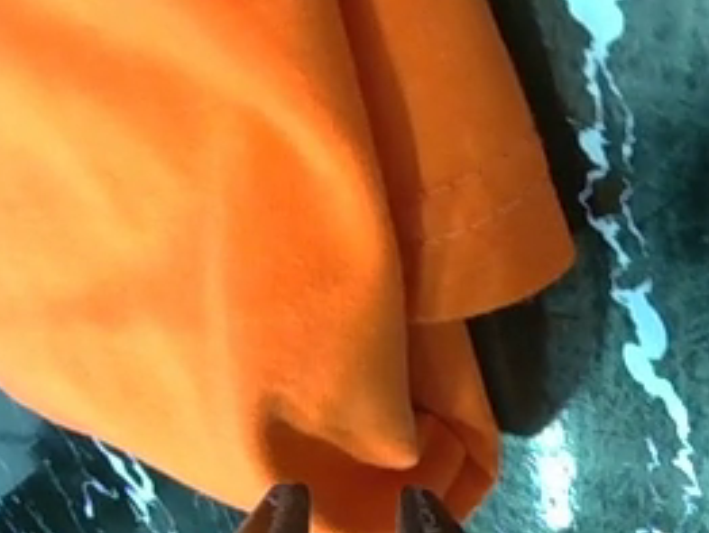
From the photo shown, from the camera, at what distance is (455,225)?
0.435 feet

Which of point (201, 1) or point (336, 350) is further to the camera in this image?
point (336, 350)

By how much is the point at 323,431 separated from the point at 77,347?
0.064 metres

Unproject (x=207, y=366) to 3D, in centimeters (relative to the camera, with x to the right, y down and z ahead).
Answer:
(-2.3, 1.6, 16.5)

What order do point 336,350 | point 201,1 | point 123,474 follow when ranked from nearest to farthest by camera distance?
1. point 201,1
2. point 336,350
3. point 123,474

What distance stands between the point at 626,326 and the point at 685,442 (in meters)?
0.021

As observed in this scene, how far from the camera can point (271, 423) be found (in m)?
0.157

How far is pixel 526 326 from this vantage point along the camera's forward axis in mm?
159

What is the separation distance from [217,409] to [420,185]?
56 millimetres

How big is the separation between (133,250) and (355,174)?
0.054m

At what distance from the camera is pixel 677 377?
0.144m

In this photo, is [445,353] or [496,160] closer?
[496,160]

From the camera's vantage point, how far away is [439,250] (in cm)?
13.5

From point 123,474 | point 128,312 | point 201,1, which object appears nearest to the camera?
point 201,1

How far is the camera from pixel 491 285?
0.447 ft

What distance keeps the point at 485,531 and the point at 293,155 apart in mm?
103

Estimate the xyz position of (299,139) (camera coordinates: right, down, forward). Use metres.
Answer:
(-0.007, -0.015, 0.127)

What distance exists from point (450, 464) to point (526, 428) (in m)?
0.018

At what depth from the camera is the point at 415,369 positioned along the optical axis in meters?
0.154

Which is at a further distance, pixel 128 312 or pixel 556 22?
pixel 128 312

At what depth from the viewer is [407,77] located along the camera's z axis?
0.125 m

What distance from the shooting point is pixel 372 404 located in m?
0.145

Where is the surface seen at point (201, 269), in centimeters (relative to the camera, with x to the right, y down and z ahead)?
(-2.2, 0.1, 15.3)
